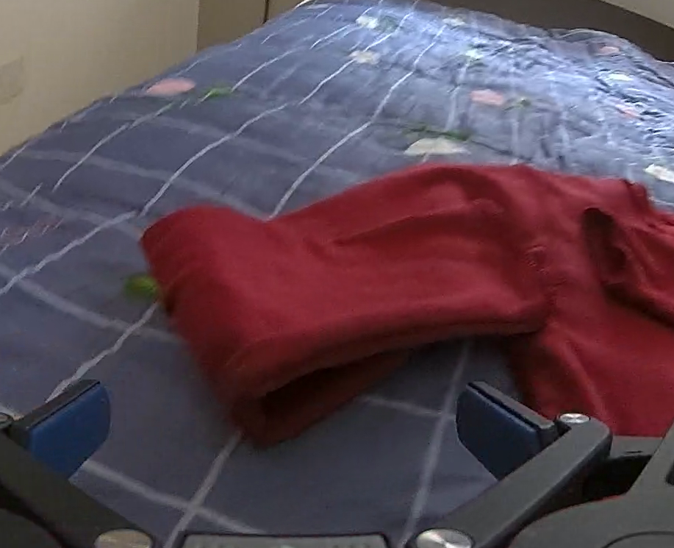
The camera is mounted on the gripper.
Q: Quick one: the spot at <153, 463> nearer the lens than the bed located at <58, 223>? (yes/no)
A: Yes
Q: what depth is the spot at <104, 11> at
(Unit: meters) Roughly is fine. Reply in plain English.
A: The z-distance from the camera to the spot at <104, 11> is 1.32 m.
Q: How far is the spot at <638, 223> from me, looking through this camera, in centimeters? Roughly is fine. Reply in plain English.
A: The estimated depth of the spot at <638, 223> from the camera is 38 cm.
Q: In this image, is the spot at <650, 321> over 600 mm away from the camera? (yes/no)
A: No
